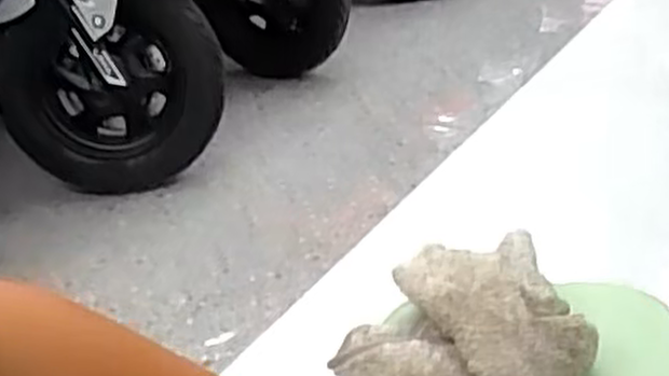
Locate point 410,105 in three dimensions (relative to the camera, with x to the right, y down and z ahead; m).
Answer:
(0.173, -0.188, 1.914)

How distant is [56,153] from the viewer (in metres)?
1.627

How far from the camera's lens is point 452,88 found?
1963 millimetres

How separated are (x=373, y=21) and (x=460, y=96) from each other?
2.056ft

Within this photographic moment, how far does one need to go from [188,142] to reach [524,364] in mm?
1175

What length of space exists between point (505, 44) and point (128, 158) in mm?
1301

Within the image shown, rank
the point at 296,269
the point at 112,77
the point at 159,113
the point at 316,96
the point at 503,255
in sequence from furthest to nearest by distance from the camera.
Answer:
the point at 316,96 > the point at 159,113 > the point at 112,77 > the point at 296,269 > the point at 503,255

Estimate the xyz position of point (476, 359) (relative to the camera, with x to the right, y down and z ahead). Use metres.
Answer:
(0.096, 0.116, 0.564)

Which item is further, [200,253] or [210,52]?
[210,52]

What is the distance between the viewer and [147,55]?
1657 mm

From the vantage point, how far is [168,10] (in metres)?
1.617

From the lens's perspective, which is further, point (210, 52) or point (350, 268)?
point (210, 52)

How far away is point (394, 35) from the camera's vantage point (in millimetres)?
2445

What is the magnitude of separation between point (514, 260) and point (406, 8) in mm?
2034

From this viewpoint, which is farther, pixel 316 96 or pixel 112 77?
pixel 316 96

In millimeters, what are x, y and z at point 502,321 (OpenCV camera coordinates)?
(115, 92, 571)

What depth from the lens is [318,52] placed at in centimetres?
208.6

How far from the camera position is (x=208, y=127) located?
5.512 ft

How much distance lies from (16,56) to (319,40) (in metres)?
0.716

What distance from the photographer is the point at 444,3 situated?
8.636 ft

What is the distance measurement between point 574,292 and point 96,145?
117.5 cm

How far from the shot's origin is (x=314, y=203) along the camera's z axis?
5.108 ft

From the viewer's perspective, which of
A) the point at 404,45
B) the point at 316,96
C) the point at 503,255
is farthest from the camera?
the point at 404,45
